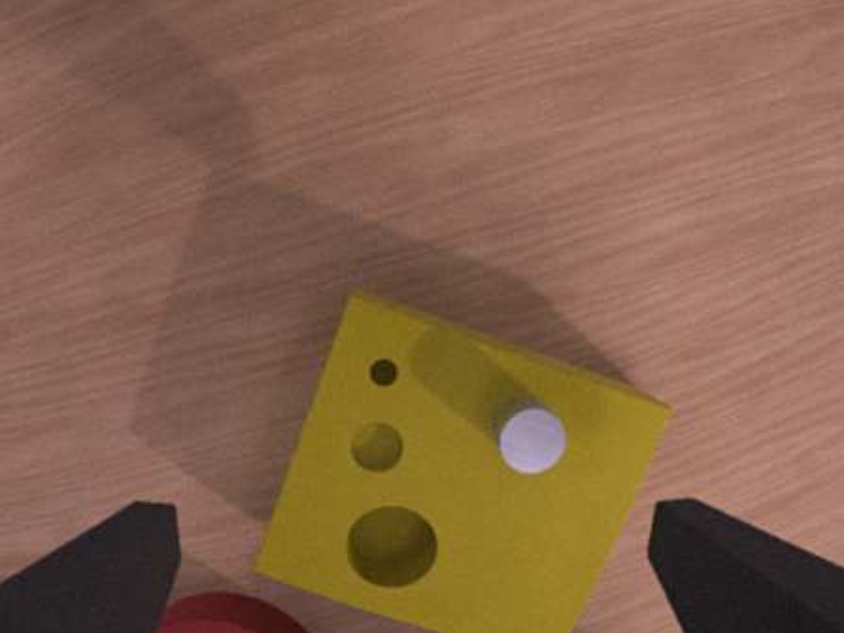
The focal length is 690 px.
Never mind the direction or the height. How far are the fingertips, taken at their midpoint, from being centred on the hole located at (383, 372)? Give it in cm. 2.7
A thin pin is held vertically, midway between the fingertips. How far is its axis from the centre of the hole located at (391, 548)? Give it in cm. 2.2
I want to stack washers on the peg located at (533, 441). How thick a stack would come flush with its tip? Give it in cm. 1.4
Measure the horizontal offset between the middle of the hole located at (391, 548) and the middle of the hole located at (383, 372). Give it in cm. 4.6
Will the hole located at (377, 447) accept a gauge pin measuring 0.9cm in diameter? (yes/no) yes
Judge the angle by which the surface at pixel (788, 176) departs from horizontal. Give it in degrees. 0
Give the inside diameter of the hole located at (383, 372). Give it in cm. 0.7
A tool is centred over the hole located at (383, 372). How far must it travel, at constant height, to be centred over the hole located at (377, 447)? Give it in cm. 1.9
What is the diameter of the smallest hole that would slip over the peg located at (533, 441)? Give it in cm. 1.5
